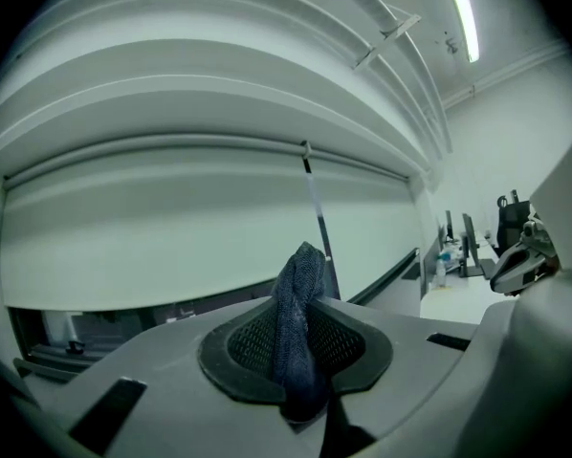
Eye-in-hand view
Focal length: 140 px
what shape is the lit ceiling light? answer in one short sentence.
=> it's a long, thin strip.
Give the depth of pixel (267, 304) relative to the camera. Give it in centimetres. Reply in plain English.
=> 9.3 cm, roughly.
Depth of pixel (208, 155) from the viewer? Give it in centimetres. Reply in plain English.
=> Approximately 51.1 cm.
For the dark blue cloth at (299, 312) and pixel (368, 330), whose distance to the camera is larger? Reply in plain English.
=> The dark blue cloth at (299, 312), I'd say.
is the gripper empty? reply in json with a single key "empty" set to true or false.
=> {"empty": false}
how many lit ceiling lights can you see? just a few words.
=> just one
Please give distance of pixel (346, 307) from pixel (347, 338). Give it in centimetres. Reply in plain English.
=> The distance is about 2.2 cm.
